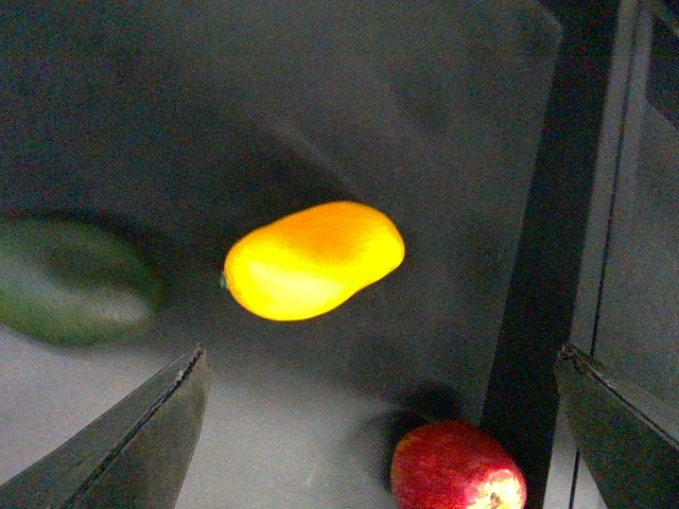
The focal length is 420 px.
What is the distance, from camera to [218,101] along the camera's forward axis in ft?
0.993

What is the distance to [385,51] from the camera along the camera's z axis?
388 millimetres

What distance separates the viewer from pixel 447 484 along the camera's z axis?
0.243 meters

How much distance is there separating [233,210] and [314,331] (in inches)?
3.97

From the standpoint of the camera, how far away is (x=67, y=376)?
0.215 m

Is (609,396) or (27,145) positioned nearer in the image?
(609,396)

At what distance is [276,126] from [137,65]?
0.101 metres

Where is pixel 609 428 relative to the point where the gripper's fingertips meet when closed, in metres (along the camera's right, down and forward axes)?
(0.044, 0.010, -0.019)

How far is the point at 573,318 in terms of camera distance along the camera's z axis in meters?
0.307

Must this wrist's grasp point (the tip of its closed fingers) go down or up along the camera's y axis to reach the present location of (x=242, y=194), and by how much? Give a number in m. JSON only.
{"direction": "up", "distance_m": 0.068}

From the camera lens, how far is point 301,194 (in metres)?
0.316

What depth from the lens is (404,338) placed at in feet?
1.093

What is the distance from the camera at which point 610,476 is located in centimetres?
8.1

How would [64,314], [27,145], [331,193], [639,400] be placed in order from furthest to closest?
[331,193] > [27,145] > [64,314] > [639,400]

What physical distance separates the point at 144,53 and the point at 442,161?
0.257 meters

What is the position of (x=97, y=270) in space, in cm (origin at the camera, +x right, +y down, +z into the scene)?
(-11.8, 0.5, 20.4)

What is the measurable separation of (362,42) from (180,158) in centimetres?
20.4

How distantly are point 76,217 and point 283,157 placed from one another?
0.471 feet

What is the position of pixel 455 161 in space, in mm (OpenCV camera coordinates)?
(109, -93, 398)

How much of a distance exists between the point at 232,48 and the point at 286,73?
0.044 meters

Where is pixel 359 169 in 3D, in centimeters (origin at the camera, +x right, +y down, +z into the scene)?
(1.6, -7.5, 34.8)

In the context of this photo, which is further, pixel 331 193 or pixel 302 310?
pixel 331 193

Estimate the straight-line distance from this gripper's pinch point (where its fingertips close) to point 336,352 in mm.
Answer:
209

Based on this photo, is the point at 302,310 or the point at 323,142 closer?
the point at 302,310

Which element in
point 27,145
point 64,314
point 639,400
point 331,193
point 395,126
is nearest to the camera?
point 639,400

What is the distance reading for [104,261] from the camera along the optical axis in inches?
8.24

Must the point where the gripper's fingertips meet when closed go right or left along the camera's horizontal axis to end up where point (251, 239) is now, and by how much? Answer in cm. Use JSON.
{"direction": "left", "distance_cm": 5.9}
